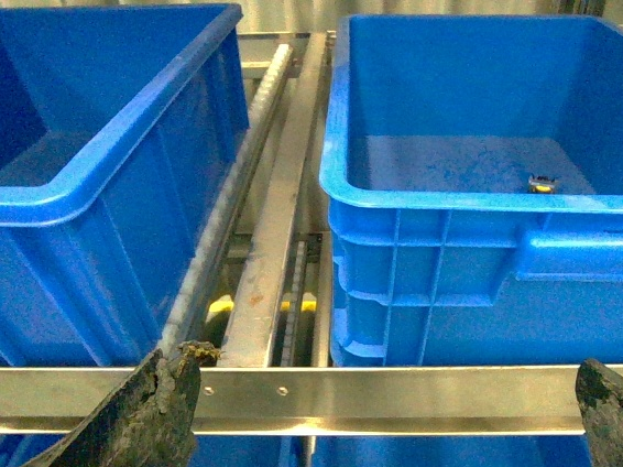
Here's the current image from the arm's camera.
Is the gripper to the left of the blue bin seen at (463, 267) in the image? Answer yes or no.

Yes

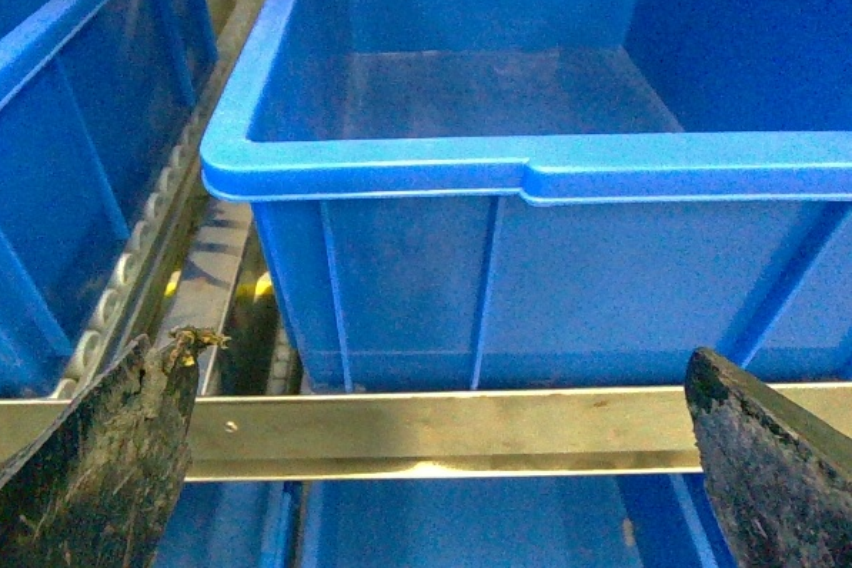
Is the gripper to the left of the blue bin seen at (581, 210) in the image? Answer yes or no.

Yes

